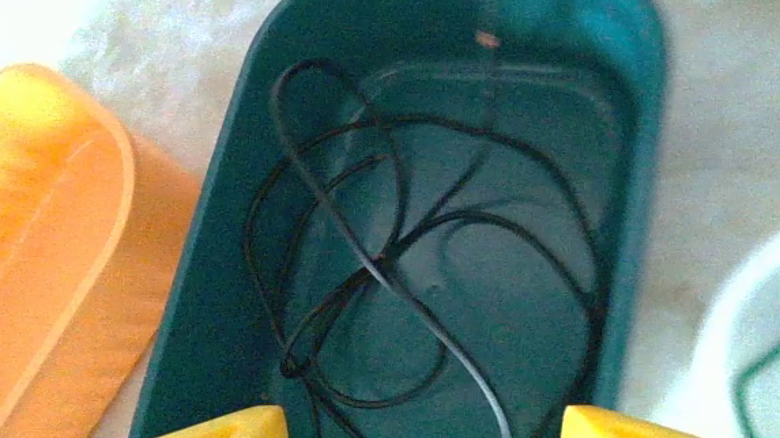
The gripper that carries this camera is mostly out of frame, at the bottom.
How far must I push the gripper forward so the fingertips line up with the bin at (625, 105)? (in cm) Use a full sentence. The approach-axis offset between the TCP and the bin at (625, 105) is 14.4 cm.
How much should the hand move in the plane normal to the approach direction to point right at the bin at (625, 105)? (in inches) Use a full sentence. To line the gripper up with the bin at (625, 105) in its own frame, it should move 3.2 in right and 1.0 in up.
